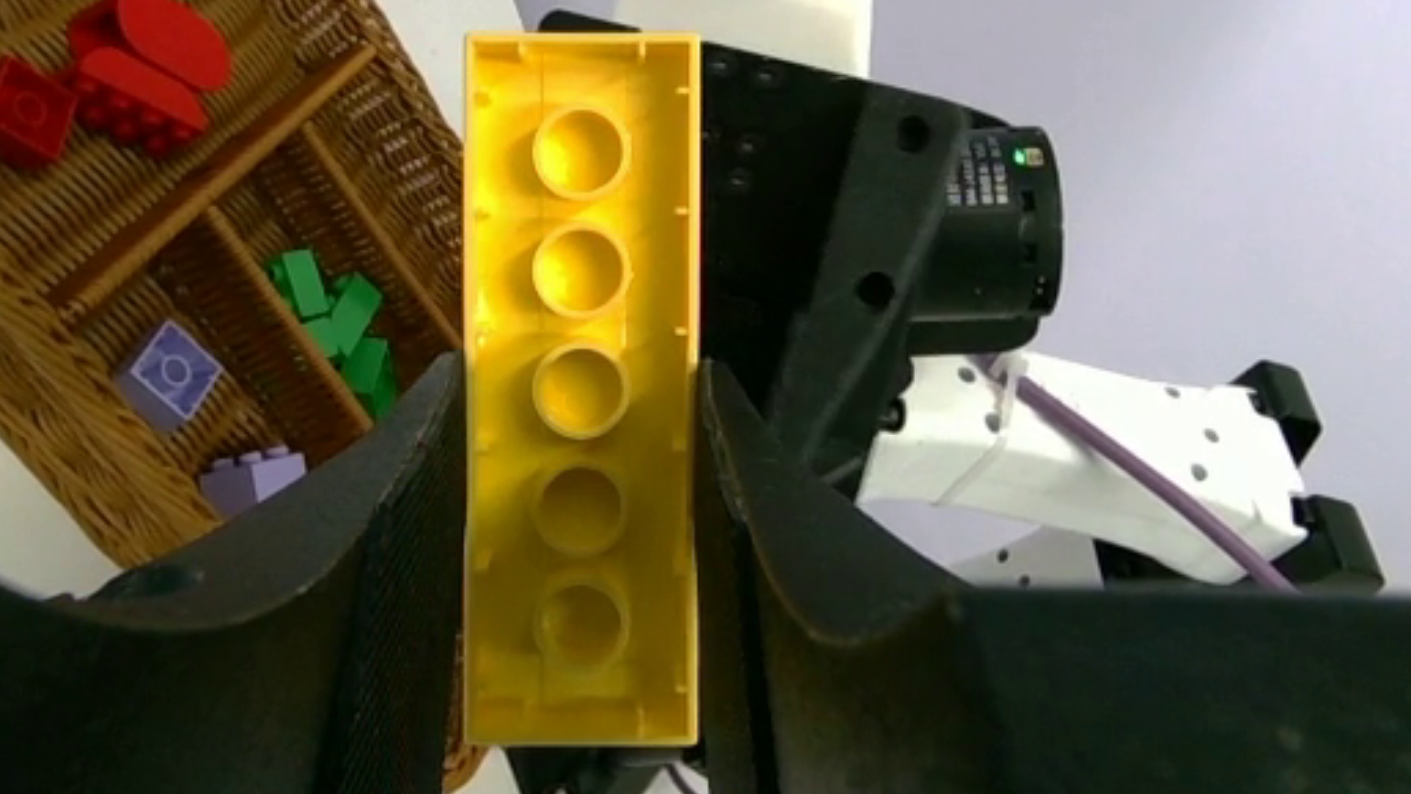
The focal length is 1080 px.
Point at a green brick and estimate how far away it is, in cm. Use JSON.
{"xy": [292, 273], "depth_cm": 50.4}
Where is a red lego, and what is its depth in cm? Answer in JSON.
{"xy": [17, 114], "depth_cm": 40.9}
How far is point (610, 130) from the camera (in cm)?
13.6
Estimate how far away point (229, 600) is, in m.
0.070
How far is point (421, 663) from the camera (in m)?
0.104
